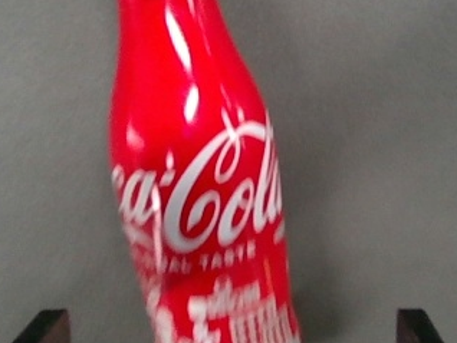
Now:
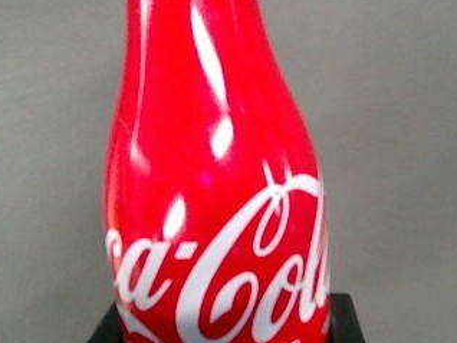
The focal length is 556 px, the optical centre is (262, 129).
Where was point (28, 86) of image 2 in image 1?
out of view
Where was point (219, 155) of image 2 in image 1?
moved
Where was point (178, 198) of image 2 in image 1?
moved
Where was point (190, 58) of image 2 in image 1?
moved
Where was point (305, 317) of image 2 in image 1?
moved
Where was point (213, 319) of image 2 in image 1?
moved
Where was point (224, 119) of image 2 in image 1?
moved
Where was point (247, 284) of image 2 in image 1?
moved
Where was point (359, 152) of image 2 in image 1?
[406, 67]
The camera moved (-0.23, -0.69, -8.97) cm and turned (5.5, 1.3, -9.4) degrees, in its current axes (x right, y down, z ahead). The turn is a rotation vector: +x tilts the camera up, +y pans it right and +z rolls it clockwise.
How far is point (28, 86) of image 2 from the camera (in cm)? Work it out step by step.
In image 1: out of view, so can't triangulate
Depth: about 27.0 cm
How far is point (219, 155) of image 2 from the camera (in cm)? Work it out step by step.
In image 1: it moved, so can't triangulate
Depth: about 9.7 cm
